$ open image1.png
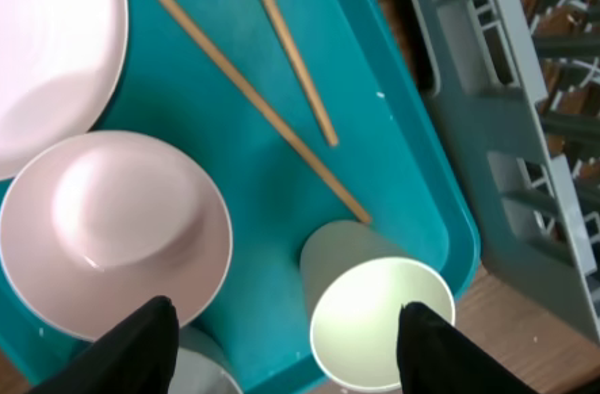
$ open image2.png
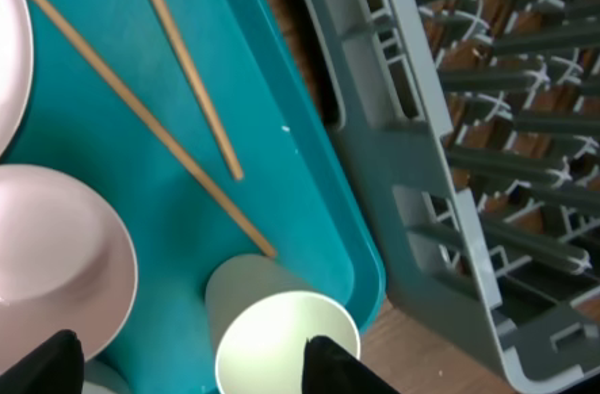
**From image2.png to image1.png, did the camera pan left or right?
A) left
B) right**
A

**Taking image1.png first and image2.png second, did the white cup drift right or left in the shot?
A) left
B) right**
A

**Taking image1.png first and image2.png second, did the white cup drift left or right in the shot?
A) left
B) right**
A

